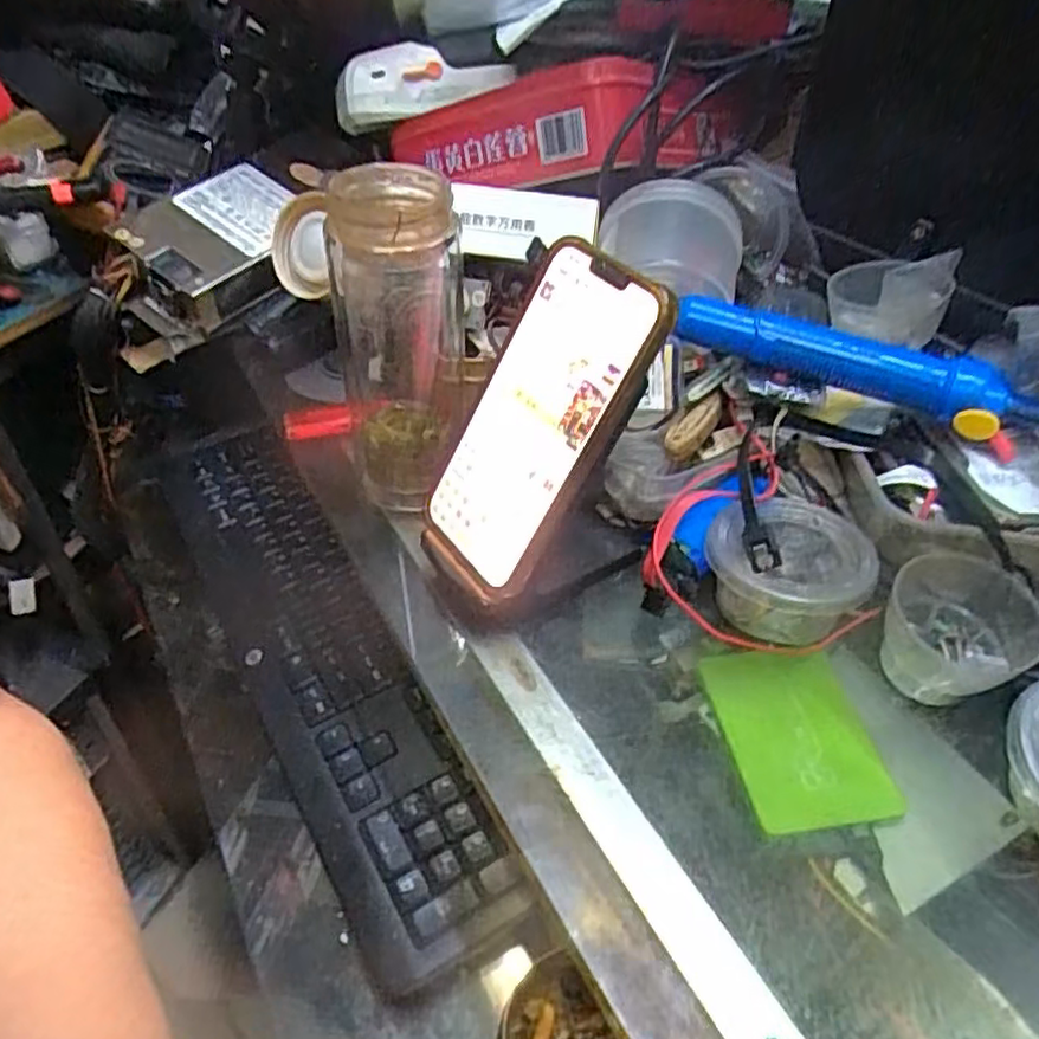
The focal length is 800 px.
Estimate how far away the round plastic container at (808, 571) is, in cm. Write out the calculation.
Edges: (707, 561), (879, 561)
Real span across the view ≈ 8.5 cm
Apparent span = 879 − 707 = 172 px
Distance = focal length × real span ÷ apparent span = 800 × 8.5 ÷ 172 = 39.5 cm
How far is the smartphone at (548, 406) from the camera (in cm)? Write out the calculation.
Edges: (625, 266), (462, 606)
Real span across the view ≈ 18.1 cm
Apparent span = √((625 − 462)² + (606 − 266)²) = 377 px
Distance = focal length × real span ÷ apparent span = 800 × 18.1 ÷ 377 = 38.4 cm
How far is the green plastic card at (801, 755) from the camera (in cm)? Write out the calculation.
Edges: (763, 653), (837, 829)
Real span across the view ≈ 9.3 cm
Apparent span = √((837 − 763)² + (829 − 653)²) = 191 px
Distance = focal length × real span ÷ apparent span = 800 × 9.3 ÷ 191 = 39.0 cm
